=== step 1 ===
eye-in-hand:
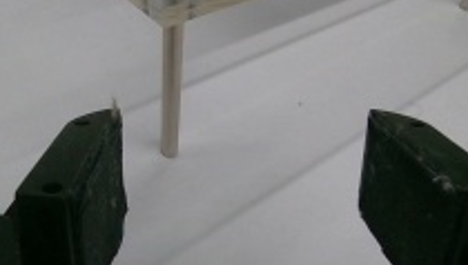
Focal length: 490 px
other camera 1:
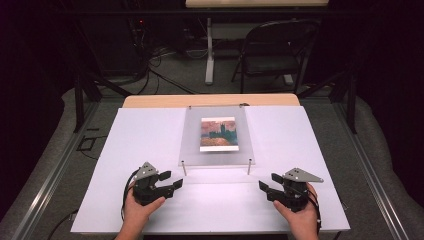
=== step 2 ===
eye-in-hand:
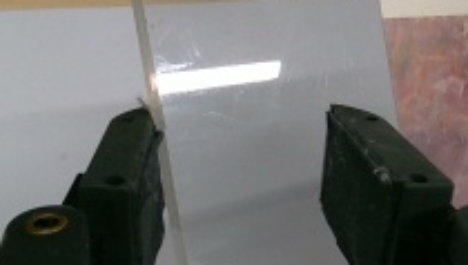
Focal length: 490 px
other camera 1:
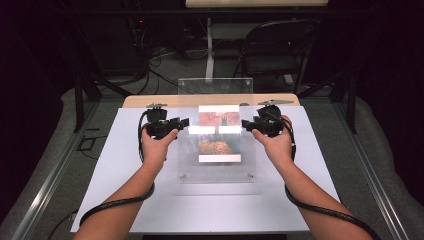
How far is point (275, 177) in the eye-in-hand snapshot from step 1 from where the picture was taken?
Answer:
178 mm
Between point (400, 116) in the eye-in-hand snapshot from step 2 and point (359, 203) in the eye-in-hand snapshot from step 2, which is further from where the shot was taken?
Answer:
point (400, 116) in the eye-in-hand snapshot from step 2
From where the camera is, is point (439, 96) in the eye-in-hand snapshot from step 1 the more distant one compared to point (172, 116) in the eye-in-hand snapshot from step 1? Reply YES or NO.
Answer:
YES
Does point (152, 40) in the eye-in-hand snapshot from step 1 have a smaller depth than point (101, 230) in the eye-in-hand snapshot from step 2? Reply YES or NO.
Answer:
NO
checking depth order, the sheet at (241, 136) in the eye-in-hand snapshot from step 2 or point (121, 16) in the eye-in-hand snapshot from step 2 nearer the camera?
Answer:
the sheet at (241, 136) in the eye-in-hand snapshot from step 2
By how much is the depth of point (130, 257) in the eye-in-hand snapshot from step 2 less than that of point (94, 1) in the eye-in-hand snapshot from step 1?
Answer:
133 mm
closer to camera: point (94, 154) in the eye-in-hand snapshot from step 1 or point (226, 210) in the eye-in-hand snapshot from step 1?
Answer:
point (94, 154) in the eye-in-hand snapshot from step 1
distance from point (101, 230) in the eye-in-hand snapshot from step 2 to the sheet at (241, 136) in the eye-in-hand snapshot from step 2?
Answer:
46 mm
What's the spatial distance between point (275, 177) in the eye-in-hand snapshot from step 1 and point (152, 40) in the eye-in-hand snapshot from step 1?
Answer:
79 mm
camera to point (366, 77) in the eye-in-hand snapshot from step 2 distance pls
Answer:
134 mm
